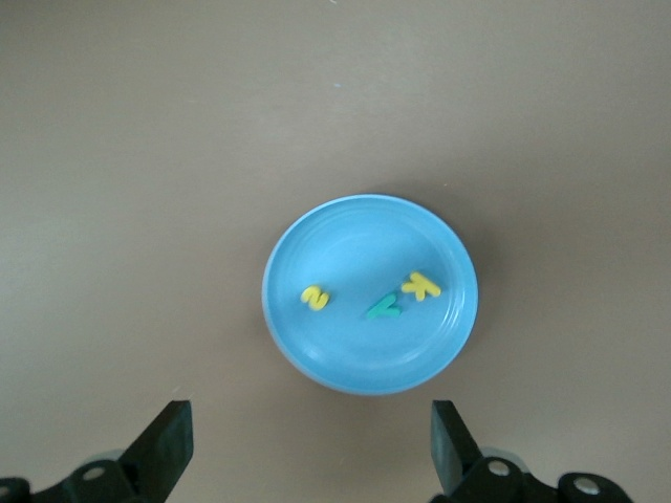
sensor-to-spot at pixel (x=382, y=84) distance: 350 millimeters
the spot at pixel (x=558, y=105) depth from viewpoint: 343 millimeters
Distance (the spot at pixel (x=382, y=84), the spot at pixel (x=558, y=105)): 151 millimeters
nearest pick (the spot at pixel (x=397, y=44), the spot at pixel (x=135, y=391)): the spot at pixel (x=397, y=44)
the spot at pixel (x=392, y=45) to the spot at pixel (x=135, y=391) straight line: 440 millimeters
